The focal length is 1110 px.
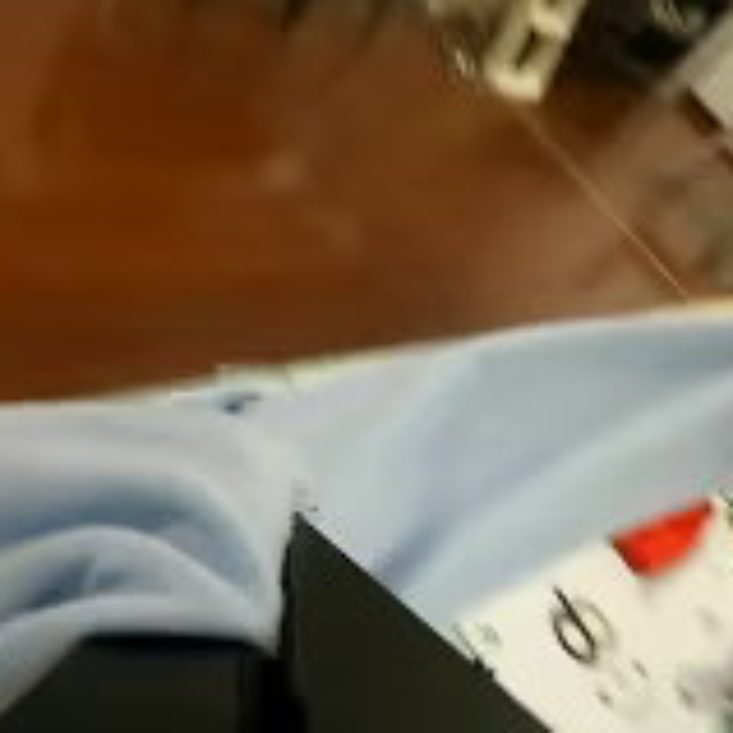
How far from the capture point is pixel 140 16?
1.443 metres

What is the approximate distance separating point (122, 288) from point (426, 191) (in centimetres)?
71.8

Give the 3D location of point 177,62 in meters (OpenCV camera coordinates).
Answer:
(-0.244, -0.394, 1.425)

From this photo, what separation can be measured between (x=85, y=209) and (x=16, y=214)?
0.301 feet

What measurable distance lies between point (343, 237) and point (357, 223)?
60 mm

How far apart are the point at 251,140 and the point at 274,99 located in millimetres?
149

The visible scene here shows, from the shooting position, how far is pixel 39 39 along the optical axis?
4.068 ft

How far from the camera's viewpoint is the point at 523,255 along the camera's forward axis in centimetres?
172.7

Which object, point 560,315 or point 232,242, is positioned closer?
point 232,242

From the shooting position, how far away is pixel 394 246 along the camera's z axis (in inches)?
57.85

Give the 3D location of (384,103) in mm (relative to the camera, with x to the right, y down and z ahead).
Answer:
(29, -419, 1779)

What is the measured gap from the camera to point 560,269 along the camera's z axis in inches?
70.34

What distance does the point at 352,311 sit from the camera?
4.233ft

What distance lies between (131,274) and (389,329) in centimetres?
36.1

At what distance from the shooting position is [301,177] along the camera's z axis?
1432 millimetres

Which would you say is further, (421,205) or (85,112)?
(421,205)

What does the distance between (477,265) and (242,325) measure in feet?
1.819

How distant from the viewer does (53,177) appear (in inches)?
42.72

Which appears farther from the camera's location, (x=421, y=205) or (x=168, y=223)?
(x=421, y=205)

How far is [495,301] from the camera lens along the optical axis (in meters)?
1.557

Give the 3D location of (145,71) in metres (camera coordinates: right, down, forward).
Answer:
(-0.272, -0.363, 1.350)
